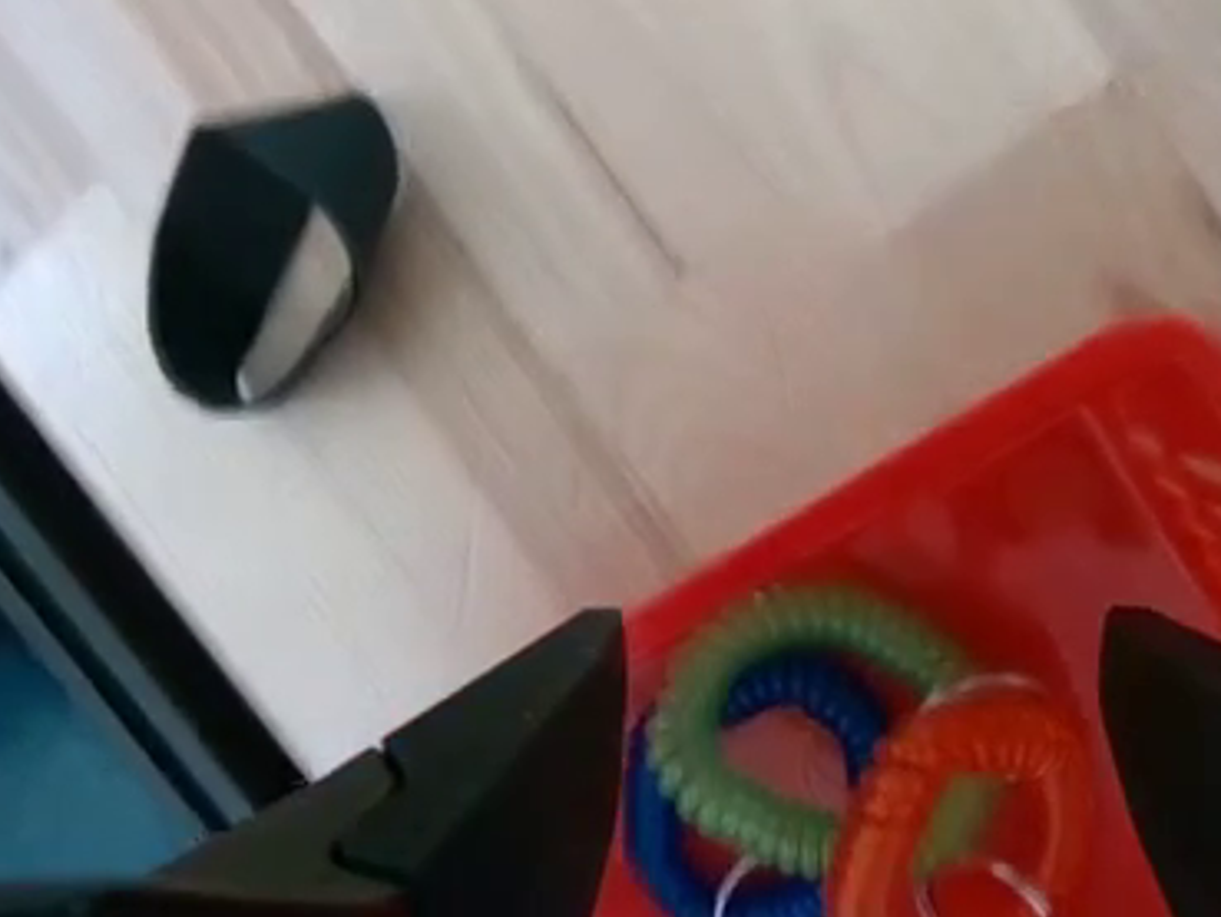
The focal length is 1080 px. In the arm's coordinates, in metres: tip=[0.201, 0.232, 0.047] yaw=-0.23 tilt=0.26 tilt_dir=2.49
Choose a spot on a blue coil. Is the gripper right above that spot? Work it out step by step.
Blue coil: at (799, 680)
Spot straight below the gripper: (937, 506)
Error right in the image ≈ -0.020 m
Error up in the image ≈ -0.026 m
Image right, in the arm's axes = (cos(yaw), sin(yaw)) = (cos(-0.23), sin(-0.23)) = (0.974, -0.228)
Image up, in the arm's axes = (-sin(yaw), cos(yaw)) = (0.228, 0.974)
Move = error right * image right + error up * image up = -0.020 * (0.974, -0.228) + (-0.026) * (0.228, 0.974) = (-0.025, -0.021) m
Goal = tip + move = (0.201, 0.232) + (-0.025, -0.021) = (0.176, 0.211) m
Distance to move = sqrt((-0.025)^2 + (-0.021)^2) = 0.033 m
Lined up (within 0.02 m)? 0.033 >= 0.02, so no
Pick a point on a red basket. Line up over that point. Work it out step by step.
Red basket: at (1106, 491)
Spot straight below the gripper: (937, 506)
Error right in the image ≈ 0.024 m
Error up in the image ≈ 0.004 m
Image right, in the arm's axes = (cos(yaw), sin(yaw)) = (cos(-0.23), sin(-0.23)) = (0.974, -0.228)
Image up, in the arm's axes = (-sin(yaw), cos(yaw)) = (0.228, 0.974)
Move = error right * image right + error up * image up = 0.024 * (0.974, -0.228) + 0.004 * (0.228, 0.974) = (0.024, -0.002) m
Goal = tip + move = (0.201, 0.232) + (0.024, -0.002) = (0.225, 0.230) m
Distance to move = sqrt(0.024^2 + (-0.002)^2) = 0.024 m
Lined up before moving (within 0.02 m)? 0.024 >= 0.02, so no
